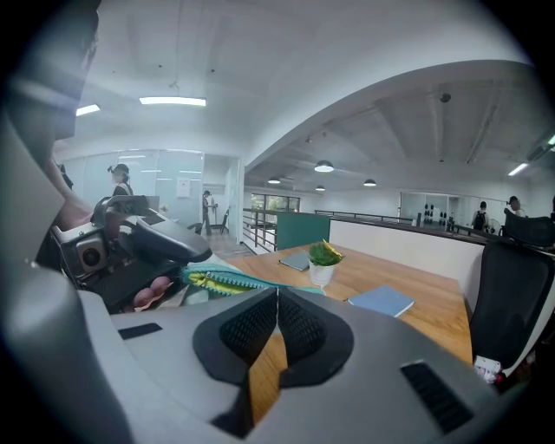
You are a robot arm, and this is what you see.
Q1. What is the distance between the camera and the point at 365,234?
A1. 81.7 cm from the camera.

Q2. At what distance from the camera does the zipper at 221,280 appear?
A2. About 11.4 cm from the camera.

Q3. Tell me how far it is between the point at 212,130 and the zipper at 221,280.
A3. Around 374.1 cm.

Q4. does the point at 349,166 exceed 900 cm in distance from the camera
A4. No

